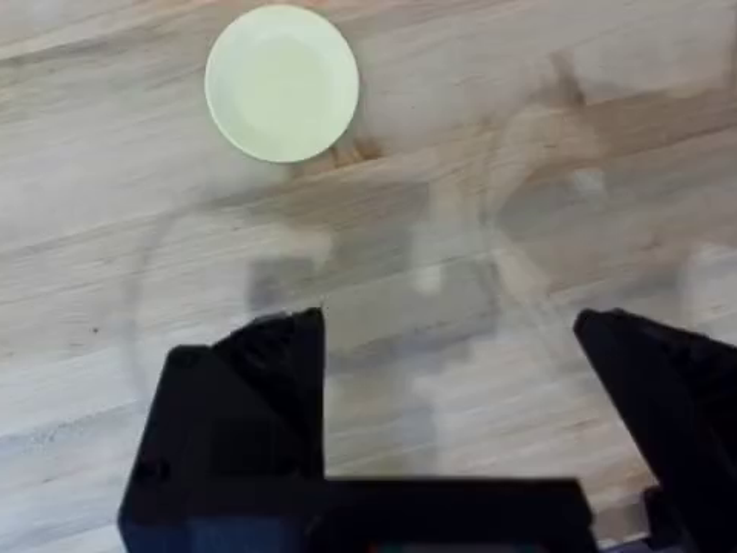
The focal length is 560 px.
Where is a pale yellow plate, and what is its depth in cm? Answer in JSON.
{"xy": [284, 80], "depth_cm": 42.3}
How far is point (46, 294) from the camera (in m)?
0.431
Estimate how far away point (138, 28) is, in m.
0.419
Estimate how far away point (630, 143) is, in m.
0.443
